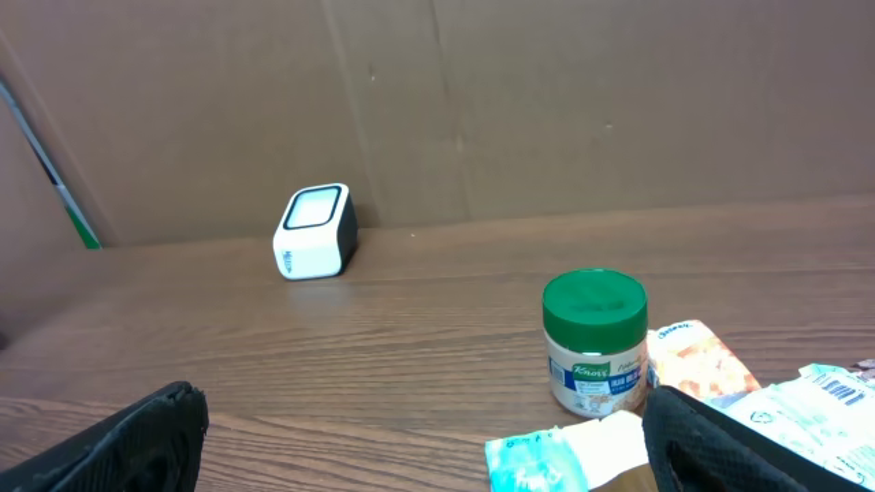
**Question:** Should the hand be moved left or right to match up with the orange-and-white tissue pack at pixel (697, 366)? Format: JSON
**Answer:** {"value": "right"}

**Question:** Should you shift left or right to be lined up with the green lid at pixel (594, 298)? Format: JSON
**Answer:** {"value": "right"}

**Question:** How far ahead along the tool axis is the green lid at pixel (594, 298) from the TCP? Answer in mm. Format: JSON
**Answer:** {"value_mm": 173}

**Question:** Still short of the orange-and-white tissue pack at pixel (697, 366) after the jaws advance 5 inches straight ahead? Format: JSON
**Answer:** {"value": true}

